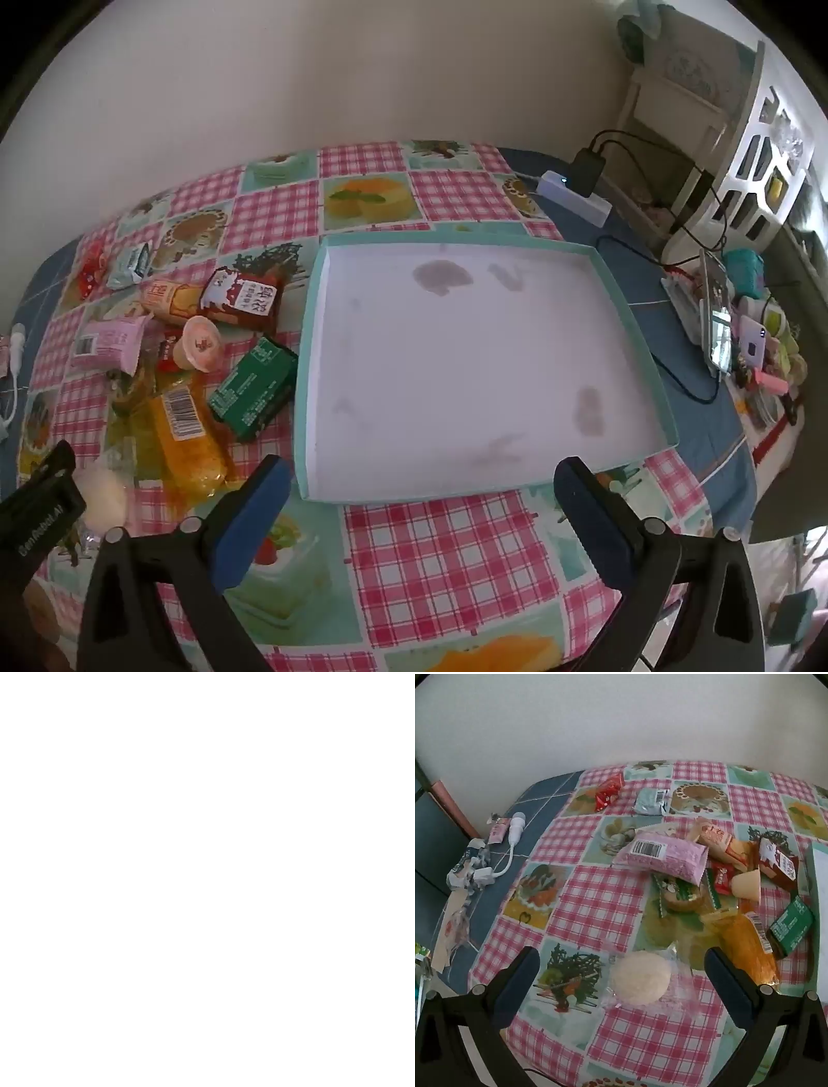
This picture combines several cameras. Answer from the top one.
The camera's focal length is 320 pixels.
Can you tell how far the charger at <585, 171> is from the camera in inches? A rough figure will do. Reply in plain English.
Estimated at 13 inches.
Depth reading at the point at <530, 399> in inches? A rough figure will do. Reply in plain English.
Around 9 inches.
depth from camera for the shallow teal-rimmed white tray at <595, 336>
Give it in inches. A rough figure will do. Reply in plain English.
The shallow teal-rimmed white tray at <595, 336> sits about 11 inches away.
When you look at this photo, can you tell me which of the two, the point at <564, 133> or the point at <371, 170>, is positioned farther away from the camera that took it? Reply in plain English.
It's the point at <564, 133>.
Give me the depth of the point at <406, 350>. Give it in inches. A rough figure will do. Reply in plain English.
Depth: 10 inches.
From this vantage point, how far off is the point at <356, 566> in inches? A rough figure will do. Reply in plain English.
It's about 6 inches away.
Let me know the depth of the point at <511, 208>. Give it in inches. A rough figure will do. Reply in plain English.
I'd estimate 14 inches.
